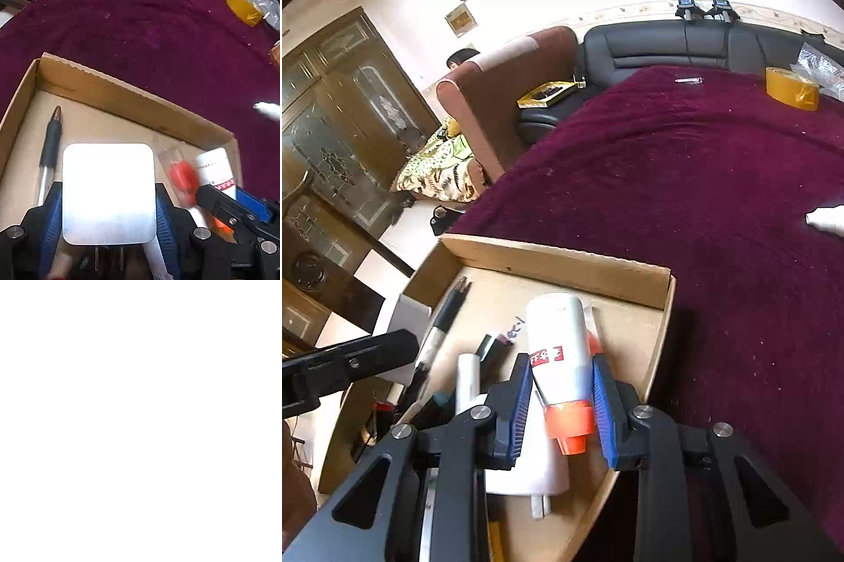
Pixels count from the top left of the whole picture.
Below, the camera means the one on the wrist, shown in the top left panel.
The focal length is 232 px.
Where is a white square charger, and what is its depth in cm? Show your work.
Position in the image: (109, 193)
Opposite edges: (62, 194), (155, 194)
Apparent size = 155 - 62 = 93 px
Actual size ≈ 4.3 cm
Distance = focal length × actual size / apparent size = 232 × 4.3 / 93 = 10.7 cm
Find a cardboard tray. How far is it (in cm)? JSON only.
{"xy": [133, 93], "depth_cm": 18.6}
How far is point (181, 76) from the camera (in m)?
0.278
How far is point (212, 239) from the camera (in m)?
0.066
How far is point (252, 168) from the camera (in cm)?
26.1
